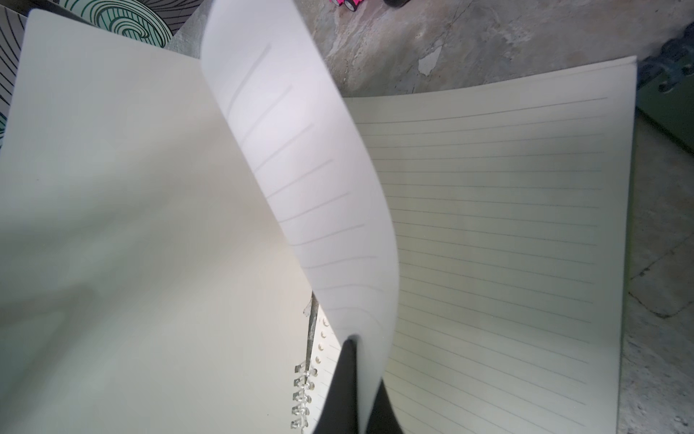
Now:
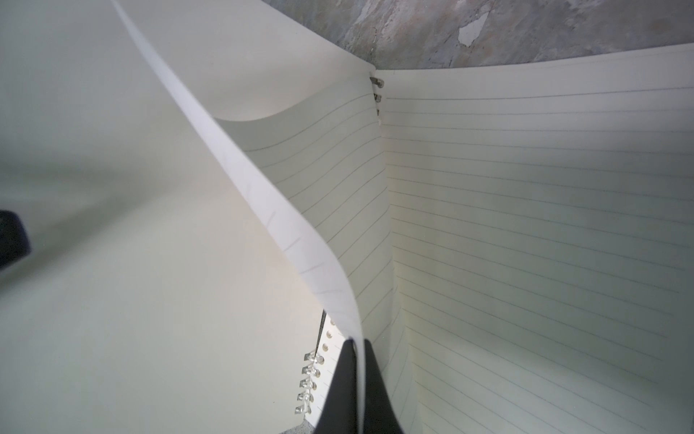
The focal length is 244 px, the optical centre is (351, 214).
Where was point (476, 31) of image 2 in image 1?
[432, 62]
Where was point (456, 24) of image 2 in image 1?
[415, 56]
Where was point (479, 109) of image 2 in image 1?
[439, 130]
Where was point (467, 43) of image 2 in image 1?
[426, 73]
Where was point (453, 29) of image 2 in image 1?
[414, 60]
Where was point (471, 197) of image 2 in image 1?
[439, 207]
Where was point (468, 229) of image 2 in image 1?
[438, 236]
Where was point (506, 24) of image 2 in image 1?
[457, 56]
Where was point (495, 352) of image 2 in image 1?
[469, 345]
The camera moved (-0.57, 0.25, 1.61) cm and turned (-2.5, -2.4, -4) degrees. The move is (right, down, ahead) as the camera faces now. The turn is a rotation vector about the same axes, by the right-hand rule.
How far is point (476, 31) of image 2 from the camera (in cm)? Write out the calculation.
Match in image 1: (432, 62)
Lens distortion: small, but non-square pixels can throw off triangulation
Estimated depth ≈ 16.5 cm
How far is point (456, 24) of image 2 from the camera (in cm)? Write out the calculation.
Match in image 1: (415, 56)
Lens distortion: small, but non-square pixels can throw off triangulation
Estimated depth ≈ 17.3 cm
